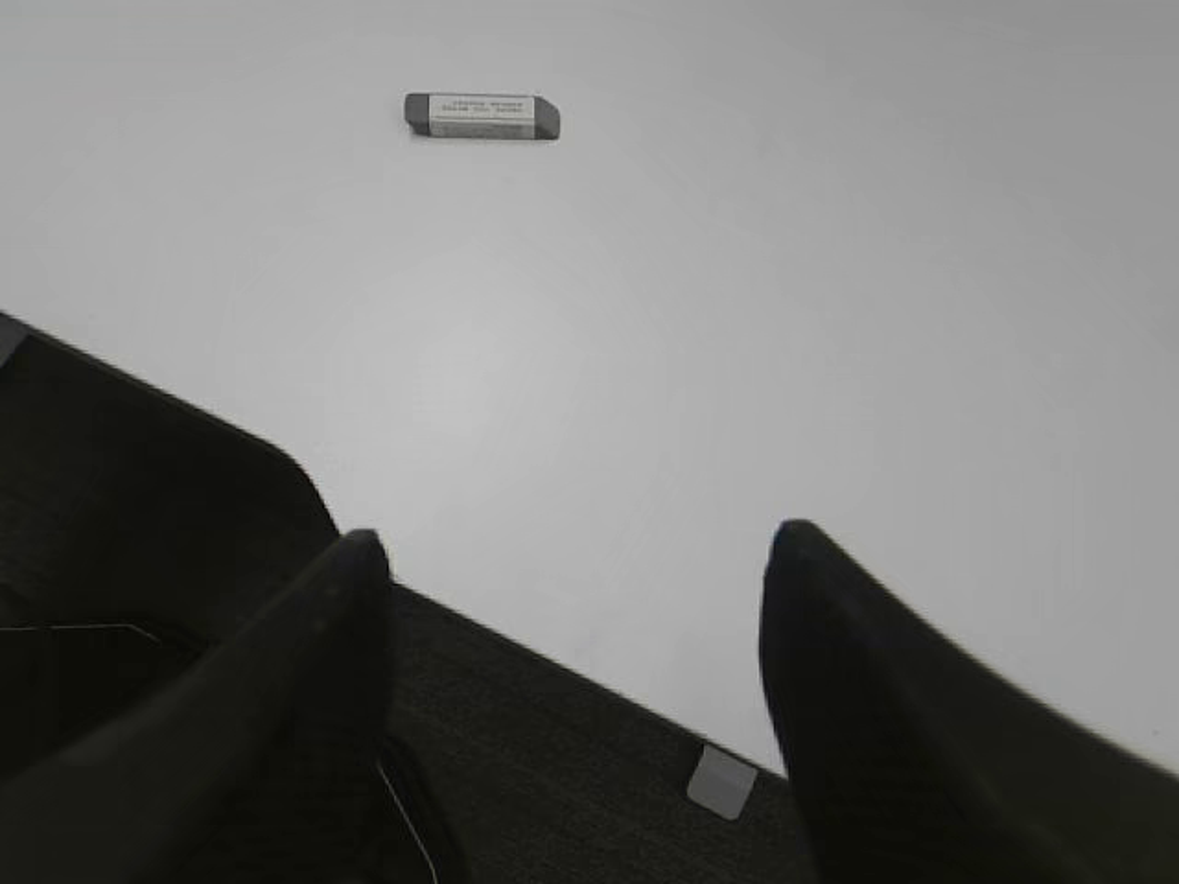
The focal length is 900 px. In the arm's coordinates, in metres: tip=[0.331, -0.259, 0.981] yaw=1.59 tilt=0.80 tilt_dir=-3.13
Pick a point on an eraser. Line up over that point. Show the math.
Eraser: at (483, 115)
Going straight down, the gripper lands at: (557, 743)
Error right in the picture ≈ -0.035 m
Error up in the picture ≈ 0.230 m
Picture right, in the arm's axes = (cos(yaw), sin(yaw)) = (cos(1.59), sin(1.59)) = (-0.019, 1.000)
Picture up, in the arm's axes = (-sin(yaw), cos(yaw)) = (-1.000, -0.019)
Move = error right · picture right + error up · picture up = -0.035 · (-0.019, 1.000) + 0.230 · (-1.000, -0.019) = (-0.229, -0.039) m
Target = tip + move = (0.331, -0.259) + (-0.229, -0.039) = (0.102, -0.298) m
Length of the move = √((-0.229)² + (-0.039)²) = 0.232 m
Lined up before the move (within 0.02 m)? 0.232 ≥ 0.02, so no
